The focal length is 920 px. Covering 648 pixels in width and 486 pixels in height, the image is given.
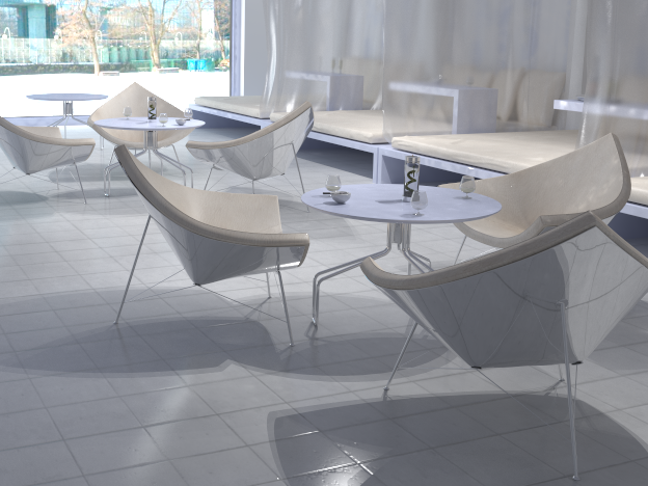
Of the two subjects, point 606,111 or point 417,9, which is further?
point 417,9

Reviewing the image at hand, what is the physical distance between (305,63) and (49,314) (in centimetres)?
600

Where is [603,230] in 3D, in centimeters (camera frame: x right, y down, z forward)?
(75, -4, 256)

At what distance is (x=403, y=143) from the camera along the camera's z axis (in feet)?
23.6

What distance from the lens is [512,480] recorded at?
8.75 ft

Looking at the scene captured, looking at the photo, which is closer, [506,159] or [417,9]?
[506,159]

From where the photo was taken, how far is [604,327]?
2.91 meters

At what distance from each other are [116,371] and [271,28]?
645 cm

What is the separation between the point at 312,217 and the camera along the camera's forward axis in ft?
20.1

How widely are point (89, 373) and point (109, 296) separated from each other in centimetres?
97

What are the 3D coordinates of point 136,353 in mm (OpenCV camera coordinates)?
(-717, 423, 3509)

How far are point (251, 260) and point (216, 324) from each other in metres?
0.49

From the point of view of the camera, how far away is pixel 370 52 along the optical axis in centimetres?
976

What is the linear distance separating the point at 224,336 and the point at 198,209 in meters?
0.68

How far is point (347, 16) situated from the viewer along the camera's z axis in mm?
9619

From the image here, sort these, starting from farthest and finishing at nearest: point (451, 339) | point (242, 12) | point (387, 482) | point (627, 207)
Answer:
point (242, 12), point (627, 207), point (451, 339), point (387, 482)

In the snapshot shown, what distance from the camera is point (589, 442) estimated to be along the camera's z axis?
293cm

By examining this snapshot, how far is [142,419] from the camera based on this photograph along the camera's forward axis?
116 inches

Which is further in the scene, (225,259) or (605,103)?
(605,103)

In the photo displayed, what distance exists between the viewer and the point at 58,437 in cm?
278

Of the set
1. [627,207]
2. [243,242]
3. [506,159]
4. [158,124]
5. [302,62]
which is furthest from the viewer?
[302,62]

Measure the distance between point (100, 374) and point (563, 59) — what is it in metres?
6.09

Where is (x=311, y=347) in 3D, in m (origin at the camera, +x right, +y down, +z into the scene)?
(-0.05, 0.41, 3.66)
